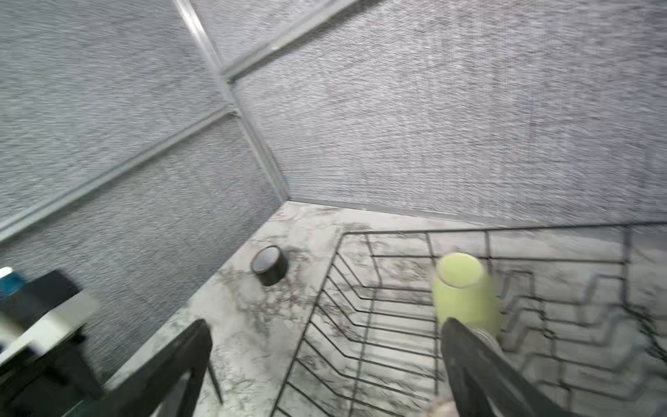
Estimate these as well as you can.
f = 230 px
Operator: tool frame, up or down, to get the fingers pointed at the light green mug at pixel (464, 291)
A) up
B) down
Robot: B)
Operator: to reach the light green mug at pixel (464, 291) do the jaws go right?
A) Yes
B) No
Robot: A)
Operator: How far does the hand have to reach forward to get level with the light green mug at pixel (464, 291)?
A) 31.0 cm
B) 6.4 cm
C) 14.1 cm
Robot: C)
